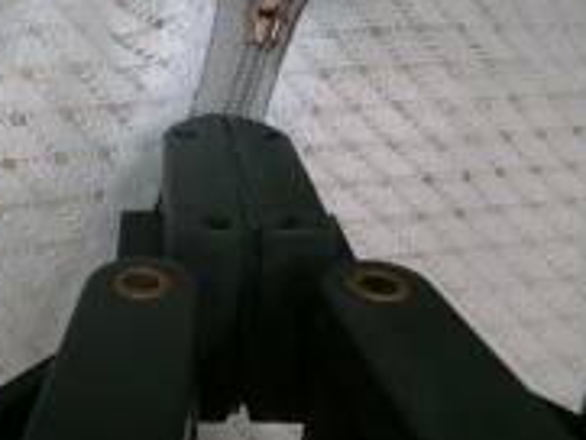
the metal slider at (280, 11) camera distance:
4.7in
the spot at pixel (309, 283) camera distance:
2.6in
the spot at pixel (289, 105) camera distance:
4.6in
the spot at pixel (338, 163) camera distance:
4.7in
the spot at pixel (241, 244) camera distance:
2.5in
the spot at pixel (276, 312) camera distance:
2.6in
